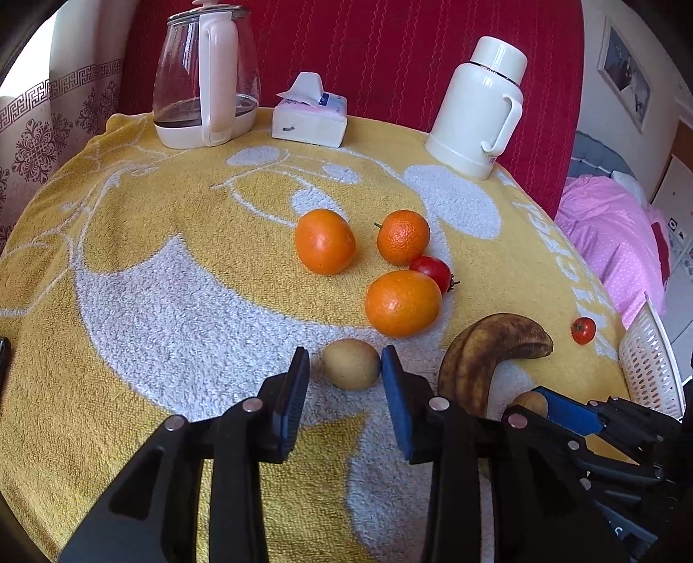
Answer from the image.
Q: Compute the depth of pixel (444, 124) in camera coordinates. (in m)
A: 0.340 m.
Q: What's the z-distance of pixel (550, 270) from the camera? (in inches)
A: 9.7 in.
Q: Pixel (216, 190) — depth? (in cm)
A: 19.7 cm.
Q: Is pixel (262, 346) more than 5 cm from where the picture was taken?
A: Yes.
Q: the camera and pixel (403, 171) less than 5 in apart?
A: No.
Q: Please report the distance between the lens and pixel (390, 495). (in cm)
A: 9.2 cm.
